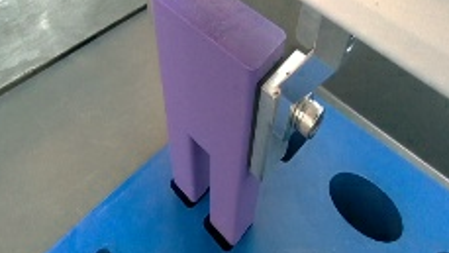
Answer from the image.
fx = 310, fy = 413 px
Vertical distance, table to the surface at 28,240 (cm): 0.0
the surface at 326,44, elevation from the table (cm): 15.5
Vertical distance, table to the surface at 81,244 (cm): 5.0
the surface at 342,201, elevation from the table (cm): 2.7
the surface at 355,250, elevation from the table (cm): 4.9
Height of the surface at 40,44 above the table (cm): 1.8
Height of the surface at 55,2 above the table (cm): 3.6
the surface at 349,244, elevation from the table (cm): 4.9
